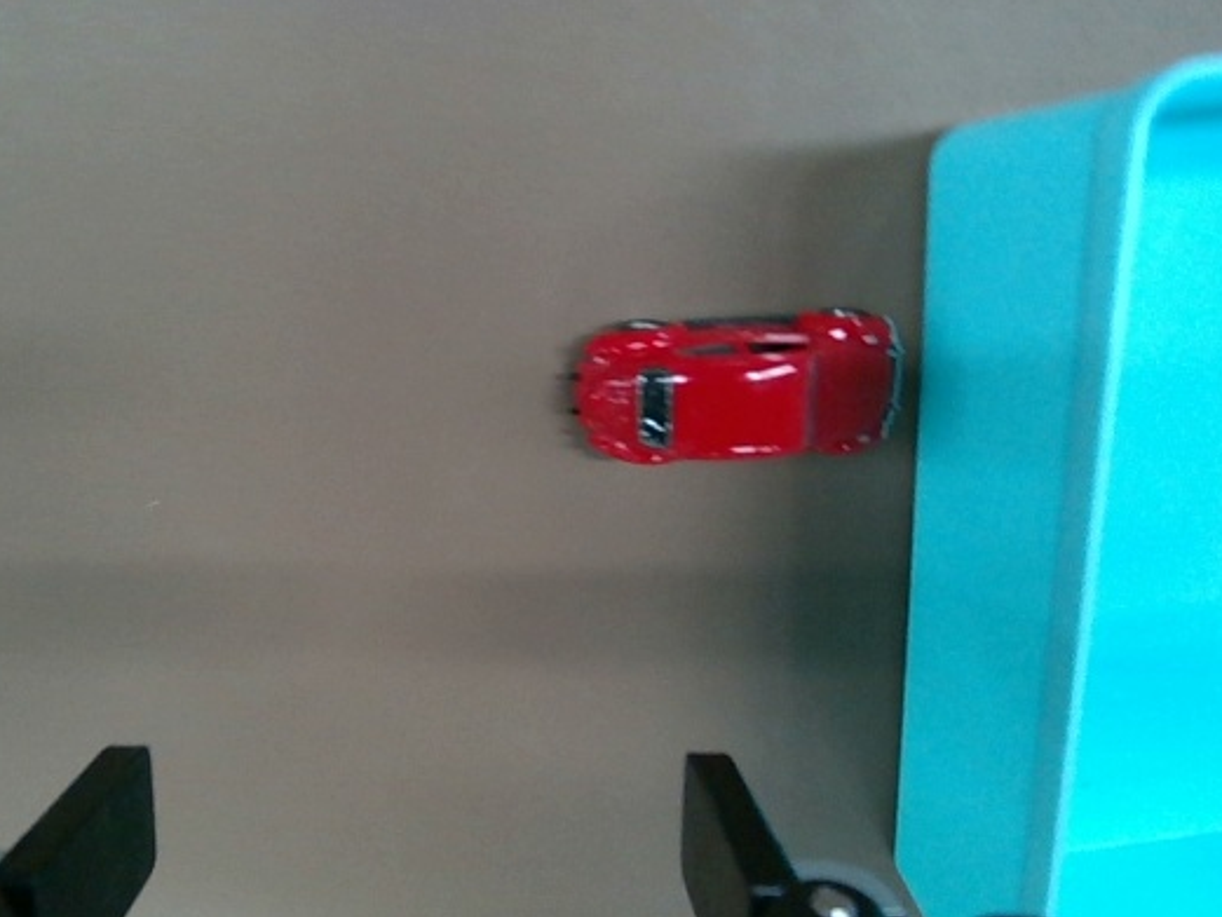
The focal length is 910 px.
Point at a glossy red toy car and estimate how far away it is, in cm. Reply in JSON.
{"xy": [805, 381], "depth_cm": 28.7}
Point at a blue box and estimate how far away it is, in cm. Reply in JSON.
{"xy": [1068, 709], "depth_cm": 24.7}
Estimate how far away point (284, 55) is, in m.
0.274
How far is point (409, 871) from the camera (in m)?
0.363
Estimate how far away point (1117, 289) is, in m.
0.212
